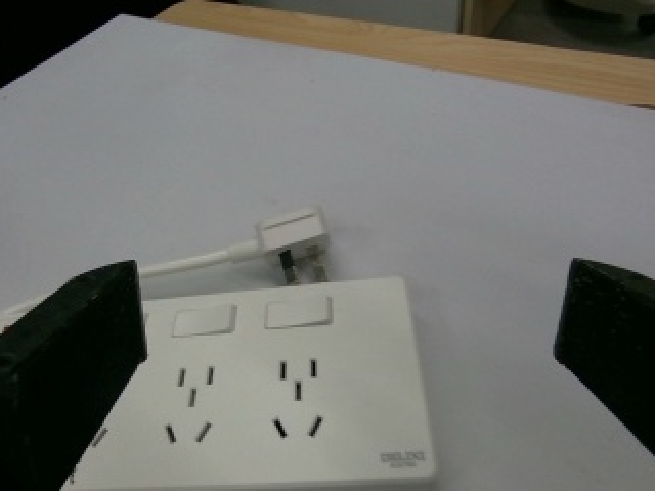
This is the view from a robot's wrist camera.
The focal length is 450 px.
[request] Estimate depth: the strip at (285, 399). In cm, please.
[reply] 17 centimeters
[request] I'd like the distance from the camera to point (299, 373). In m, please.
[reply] 0.18 meters
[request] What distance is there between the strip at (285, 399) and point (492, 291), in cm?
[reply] 11 centimeters
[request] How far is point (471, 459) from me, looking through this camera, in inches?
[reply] 7 inches
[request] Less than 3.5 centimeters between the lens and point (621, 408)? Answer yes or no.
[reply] no
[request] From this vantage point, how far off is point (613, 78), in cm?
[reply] 34 centimeters
